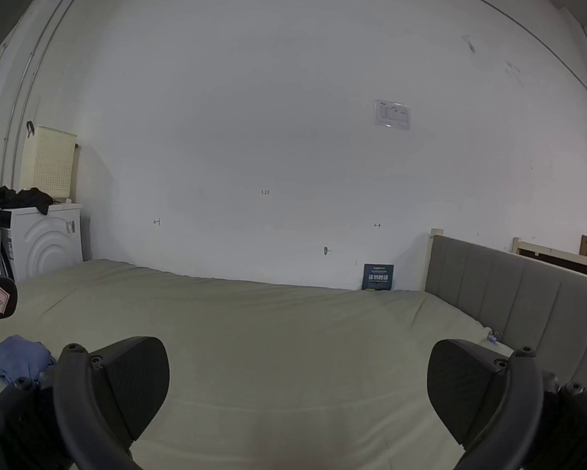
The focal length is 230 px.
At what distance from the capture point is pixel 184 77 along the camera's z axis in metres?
1.100

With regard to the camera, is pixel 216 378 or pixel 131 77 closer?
pixel 216 378

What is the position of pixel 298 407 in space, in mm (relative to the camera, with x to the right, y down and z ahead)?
(8, 356, 395)

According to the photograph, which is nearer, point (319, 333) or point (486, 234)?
point (319, 333)

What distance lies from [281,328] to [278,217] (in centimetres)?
62.4

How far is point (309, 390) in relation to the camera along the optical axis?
448mm

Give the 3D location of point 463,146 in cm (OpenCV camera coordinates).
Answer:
(106.1, -54.9, 112.7)

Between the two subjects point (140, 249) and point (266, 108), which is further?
point (140, 249)

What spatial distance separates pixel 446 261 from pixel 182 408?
1150mm

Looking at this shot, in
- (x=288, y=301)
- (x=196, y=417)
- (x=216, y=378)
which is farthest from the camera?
(x=288, y=301)

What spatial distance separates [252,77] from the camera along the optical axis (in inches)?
43.44

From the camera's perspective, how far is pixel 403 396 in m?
0.406

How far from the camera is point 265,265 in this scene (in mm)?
1228

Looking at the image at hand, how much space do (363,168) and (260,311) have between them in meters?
0.870

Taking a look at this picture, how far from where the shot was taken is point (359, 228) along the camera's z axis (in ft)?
3.934

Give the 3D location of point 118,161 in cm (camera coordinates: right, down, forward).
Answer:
(-112.9, -46.3, 116.9)

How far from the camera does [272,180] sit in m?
1.176

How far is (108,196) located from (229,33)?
4.268 ft

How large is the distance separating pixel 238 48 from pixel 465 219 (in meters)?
1.737

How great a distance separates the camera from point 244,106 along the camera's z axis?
1.127 m

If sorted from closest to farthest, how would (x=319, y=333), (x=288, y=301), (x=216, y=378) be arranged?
(x=216, y=378) → (x=319, y=333) → (x=288, y=301)

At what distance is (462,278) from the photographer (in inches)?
31.69

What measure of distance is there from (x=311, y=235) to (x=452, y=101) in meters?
1.260
